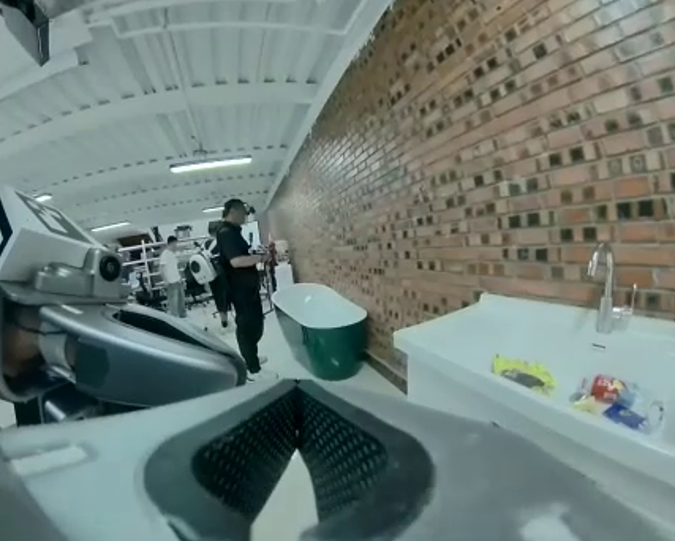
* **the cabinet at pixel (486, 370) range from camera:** 0.49 m
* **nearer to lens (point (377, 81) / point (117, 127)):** point (377, 81)
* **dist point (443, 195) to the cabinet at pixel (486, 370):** 0.87 m
